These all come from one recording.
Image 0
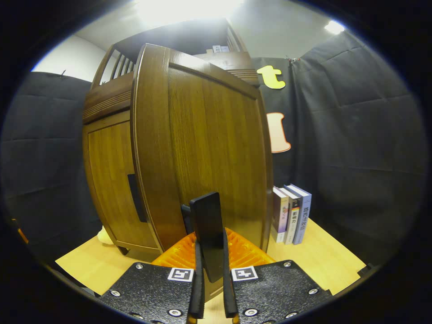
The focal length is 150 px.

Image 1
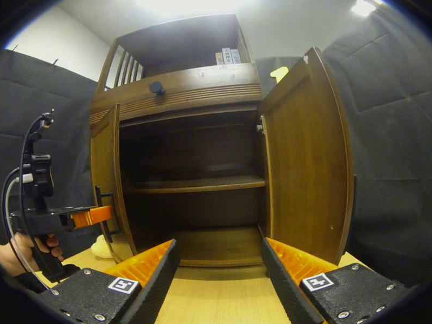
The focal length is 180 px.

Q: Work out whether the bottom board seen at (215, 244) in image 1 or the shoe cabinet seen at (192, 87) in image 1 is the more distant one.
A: The bottom board is farther.
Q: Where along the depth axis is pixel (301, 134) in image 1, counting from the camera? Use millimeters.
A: It's about 245mm away.
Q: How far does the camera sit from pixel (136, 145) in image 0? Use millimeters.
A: Around 111mm.
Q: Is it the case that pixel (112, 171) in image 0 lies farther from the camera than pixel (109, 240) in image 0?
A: no
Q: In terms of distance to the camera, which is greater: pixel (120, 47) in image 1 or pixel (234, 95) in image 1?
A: Looks like pixel (120, 47) in image 1.
